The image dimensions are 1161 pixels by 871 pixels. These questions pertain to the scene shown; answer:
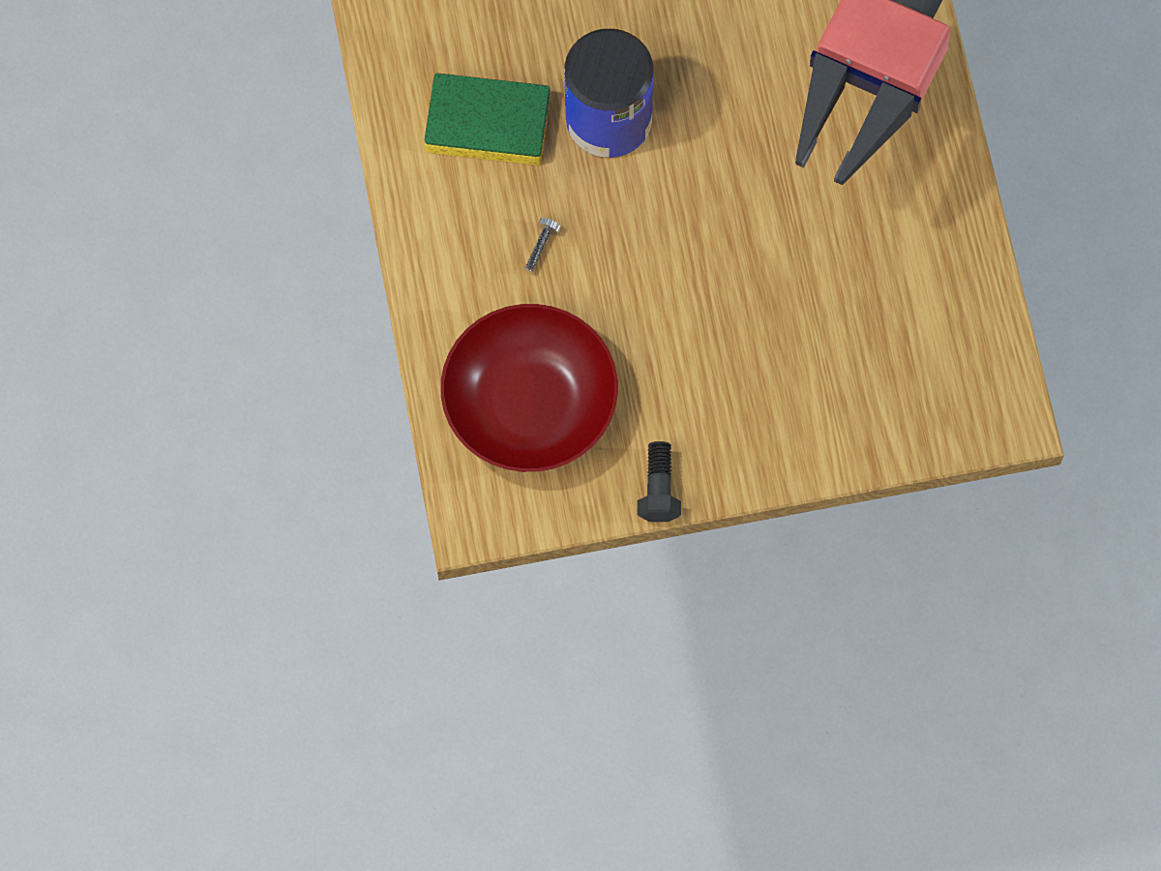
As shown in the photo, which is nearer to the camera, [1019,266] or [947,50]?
[947,50]

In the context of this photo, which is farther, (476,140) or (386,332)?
(386,332)

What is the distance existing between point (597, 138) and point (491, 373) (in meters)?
0.22

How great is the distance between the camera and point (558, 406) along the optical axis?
289.2 centimetres

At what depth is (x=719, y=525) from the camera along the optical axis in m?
2.88

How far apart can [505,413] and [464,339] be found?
71 millimetres

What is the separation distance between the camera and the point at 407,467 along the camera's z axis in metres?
3.71

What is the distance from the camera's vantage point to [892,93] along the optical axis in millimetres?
2820

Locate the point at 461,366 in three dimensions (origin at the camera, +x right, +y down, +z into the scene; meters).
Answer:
(-0.099, -0.057, 2.884)

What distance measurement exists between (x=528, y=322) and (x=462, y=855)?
0.87 m

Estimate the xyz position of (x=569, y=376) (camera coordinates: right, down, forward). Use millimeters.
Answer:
(-9, -49, 2900)

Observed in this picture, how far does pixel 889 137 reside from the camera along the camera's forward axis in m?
2.85

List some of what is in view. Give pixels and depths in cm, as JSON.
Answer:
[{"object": "can", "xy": [609, 92], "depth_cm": 286.4}, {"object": "sponge", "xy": [487, 119], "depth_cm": 294.9}]

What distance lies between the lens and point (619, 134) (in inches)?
114.71

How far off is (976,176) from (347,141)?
3.485 feet

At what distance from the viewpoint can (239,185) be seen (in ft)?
12.52

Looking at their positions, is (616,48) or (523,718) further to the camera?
(523,718)

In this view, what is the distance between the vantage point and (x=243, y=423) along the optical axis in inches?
146.90
